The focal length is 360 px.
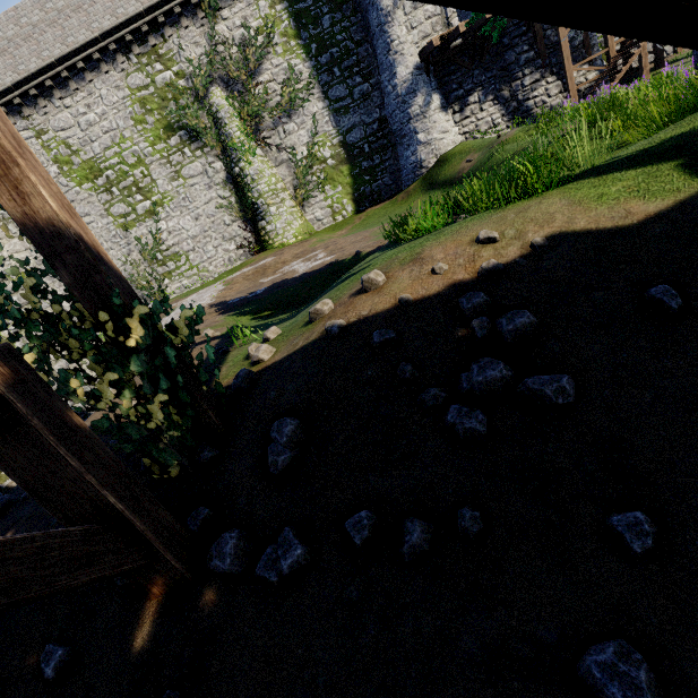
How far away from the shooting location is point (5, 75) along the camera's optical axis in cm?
1902

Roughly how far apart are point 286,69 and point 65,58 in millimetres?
11573

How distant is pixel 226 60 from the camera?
2048cm

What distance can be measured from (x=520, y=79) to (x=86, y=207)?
26177 mm

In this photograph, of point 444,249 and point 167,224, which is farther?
point 167,224

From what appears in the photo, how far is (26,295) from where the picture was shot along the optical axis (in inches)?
122

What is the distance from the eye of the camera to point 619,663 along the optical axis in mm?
1439

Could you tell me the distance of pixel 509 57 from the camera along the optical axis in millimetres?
19764

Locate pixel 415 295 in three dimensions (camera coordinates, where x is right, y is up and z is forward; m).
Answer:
(0.69, 0.54, 3.74)

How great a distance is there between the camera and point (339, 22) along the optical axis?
20.6m

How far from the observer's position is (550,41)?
1959cm

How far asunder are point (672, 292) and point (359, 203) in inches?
919

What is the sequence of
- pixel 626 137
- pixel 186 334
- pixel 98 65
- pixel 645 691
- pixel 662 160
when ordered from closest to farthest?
pixel 645 691
pixel 186 334
pixel 662 160
pixel 626 137
pixel 98 65

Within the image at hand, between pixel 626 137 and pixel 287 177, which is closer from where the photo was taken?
pixel 626 137

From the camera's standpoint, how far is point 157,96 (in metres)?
20.6

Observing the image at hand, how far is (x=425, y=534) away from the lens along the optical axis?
2190 mm

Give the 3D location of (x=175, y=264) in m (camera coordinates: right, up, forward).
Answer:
(-11.43, 5.54, 23.84)

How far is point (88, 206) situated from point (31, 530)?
80.1 ft

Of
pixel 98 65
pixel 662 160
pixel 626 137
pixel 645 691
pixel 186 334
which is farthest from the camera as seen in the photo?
pixel 98 65

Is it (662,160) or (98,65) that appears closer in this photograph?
(662,160)

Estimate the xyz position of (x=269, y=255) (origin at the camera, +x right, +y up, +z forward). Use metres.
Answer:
(-4.66, 5.46, 21.27)

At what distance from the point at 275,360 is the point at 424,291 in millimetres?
1919

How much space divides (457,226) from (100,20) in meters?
25.3
